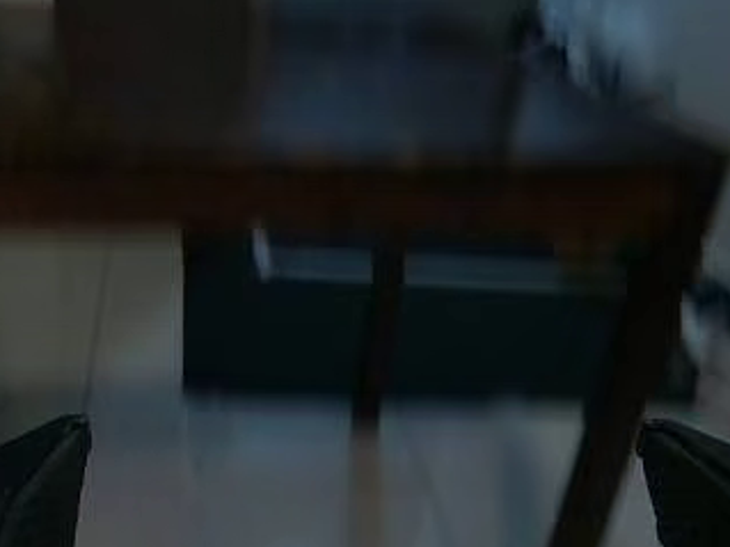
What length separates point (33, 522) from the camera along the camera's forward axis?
86mm

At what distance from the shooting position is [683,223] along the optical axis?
2.515 feet

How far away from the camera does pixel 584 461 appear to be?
0.89m

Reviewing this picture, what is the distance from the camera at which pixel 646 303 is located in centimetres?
80.6
